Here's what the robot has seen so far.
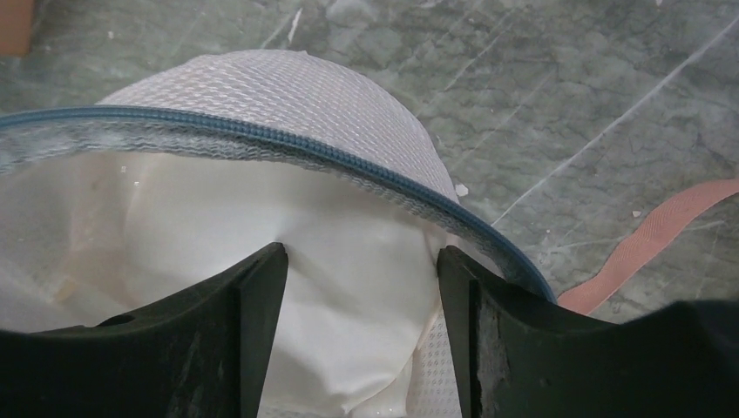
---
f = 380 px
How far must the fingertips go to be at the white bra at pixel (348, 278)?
1.9 cm
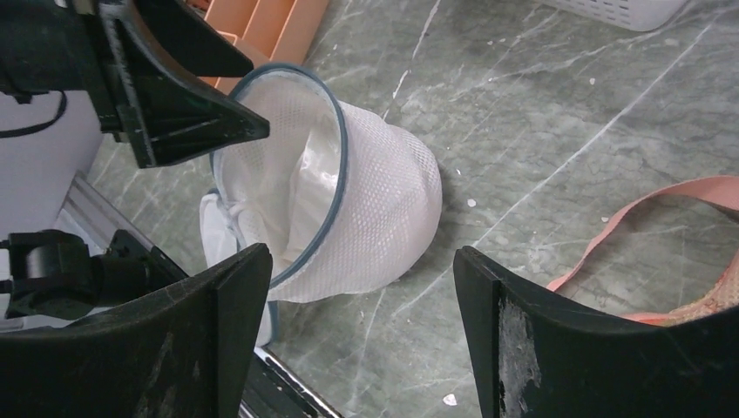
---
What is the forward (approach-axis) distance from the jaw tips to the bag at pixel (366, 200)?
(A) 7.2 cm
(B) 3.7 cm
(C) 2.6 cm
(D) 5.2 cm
(A)
